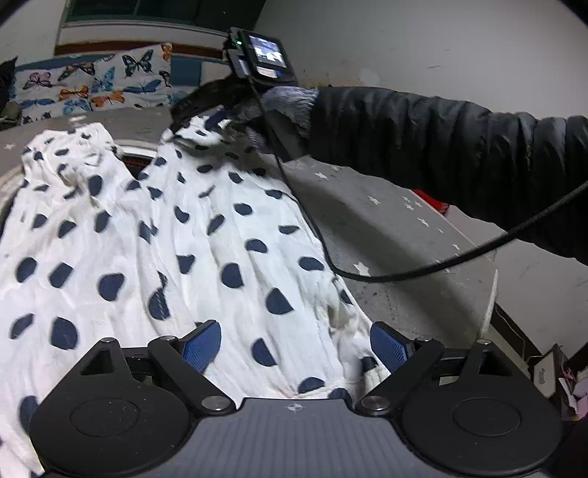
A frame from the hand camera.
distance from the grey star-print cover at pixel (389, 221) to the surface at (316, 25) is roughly 242 cm
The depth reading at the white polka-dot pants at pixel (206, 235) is 22 cm.
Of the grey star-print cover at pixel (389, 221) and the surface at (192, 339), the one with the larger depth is the grey star-print cover at pixel (389, 221).
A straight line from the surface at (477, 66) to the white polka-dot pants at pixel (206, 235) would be 196 cm long.
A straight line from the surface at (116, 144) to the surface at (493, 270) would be 66 cm long.
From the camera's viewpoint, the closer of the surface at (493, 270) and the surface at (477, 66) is the surface at (493, 270).
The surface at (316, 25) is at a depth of 177 cm.
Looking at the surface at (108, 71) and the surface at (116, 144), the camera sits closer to the surface at (116, 144).
